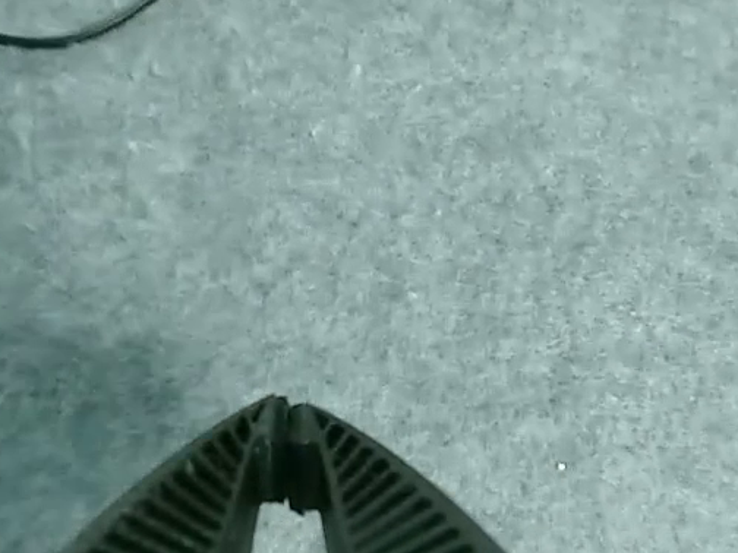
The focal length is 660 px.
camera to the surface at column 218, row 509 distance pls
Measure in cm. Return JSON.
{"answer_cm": 9.6}
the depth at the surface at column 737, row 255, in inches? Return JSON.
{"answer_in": 9.3}
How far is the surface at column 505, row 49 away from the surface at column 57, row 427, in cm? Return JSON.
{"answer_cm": 20.3}
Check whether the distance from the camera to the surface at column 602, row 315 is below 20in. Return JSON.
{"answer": true}
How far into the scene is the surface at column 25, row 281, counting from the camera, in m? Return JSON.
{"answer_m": 0.200}
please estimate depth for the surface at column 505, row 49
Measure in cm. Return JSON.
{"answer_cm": 25.5}
